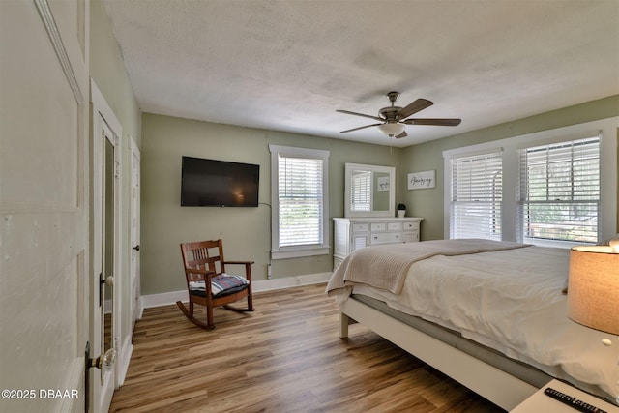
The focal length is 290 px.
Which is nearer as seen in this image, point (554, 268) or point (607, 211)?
point (554, 268)

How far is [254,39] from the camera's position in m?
2.06

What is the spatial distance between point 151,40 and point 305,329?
2.90 meters

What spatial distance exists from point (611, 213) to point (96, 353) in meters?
4.56

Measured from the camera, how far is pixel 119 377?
6.89ft

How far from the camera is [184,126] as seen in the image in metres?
3.89

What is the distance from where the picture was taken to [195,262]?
3.33 meters

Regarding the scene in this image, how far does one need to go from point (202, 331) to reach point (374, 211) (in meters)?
3.48

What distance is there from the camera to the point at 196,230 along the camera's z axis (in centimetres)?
398

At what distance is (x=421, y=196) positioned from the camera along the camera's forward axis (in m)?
5.35

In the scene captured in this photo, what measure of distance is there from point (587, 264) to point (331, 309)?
115 inches

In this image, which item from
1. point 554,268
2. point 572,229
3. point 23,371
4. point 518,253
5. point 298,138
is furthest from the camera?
point 298,138

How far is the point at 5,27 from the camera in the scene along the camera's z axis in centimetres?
29

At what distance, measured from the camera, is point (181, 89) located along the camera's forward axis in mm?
2941

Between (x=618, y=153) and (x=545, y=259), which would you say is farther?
(x=618, y=153)

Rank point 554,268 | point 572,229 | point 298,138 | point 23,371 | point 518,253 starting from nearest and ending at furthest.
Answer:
point 23,371 → point 554,268 → point 518,253 → point 572,229 → point 298,138

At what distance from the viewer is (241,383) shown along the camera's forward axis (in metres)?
2.16

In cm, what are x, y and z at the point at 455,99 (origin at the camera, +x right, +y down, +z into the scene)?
(158, -117, 316)

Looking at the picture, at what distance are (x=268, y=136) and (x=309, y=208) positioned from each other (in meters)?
1.32

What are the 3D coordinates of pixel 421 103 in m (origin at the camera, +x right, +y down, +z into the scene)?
(0.93, -0.86, 2.43)

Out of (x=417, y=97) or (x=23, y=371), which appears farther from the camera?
(x=417, y=97)

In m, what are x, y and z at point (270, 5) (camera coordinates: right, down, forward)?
(-0.23, -1.19, 1.72)

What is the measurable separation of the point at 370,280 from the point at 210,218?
8.20 feet
